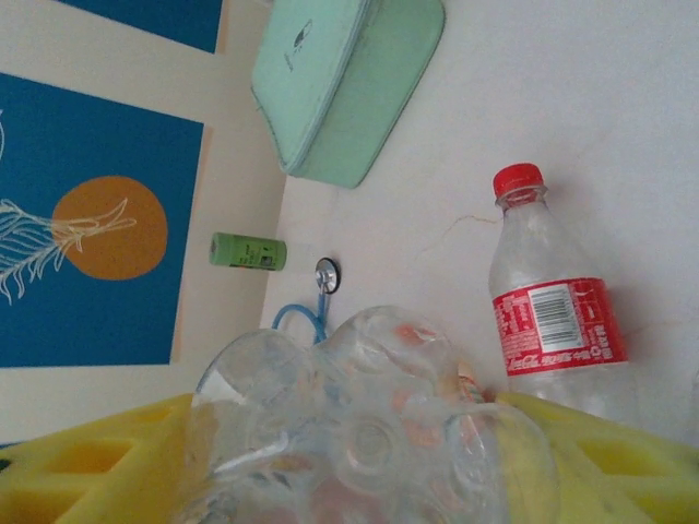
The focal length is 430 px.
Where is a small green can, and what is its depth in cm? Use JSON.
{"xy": [232, 250], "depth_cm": 62.3}
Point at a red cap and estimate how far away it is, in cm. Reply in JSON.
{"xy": [520, 175], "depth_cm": 26.7}
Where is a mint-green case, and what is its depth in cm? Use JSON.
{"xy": [341, 64], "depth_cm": 38.9}
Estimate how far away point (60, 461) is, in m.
0.068
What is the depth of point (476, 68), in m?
0.364
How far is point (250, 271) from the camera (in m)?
0.775
